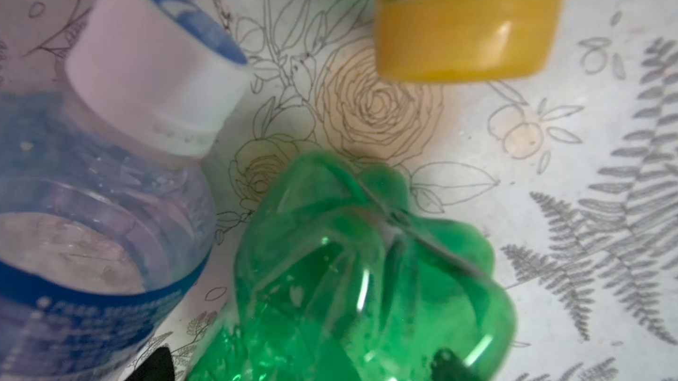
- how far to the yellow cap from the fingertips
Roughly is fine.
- 9 cm
